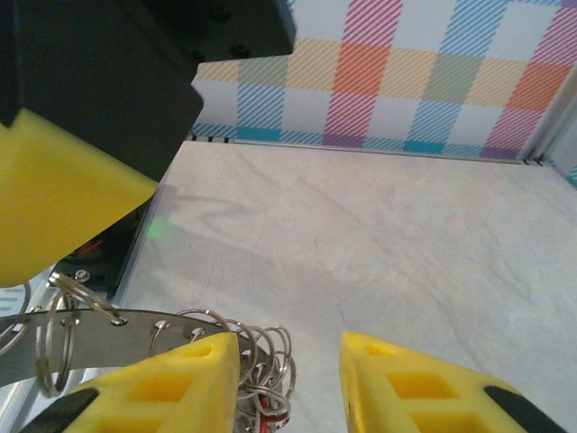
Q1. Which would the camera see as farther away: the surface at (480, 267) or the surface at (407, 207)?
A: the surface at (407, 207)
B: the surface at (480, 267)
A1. A: the surface at (407, 207)

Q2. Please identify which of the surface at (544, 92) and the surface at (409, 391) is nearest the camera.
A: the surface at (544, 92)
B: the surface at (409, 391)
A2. B: the surface at (409, 391)

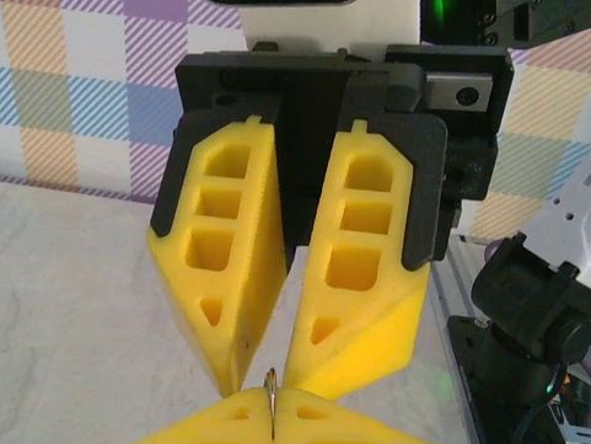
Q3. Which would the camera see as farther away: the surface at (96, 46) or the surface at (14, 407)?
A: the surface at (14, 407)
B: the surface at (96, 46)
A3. B: the surface at (96, 46)

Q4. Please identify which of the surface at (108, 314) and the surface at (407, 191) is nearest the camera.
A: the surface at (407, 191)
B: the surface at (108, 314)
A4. A: the surface at (407, 191)

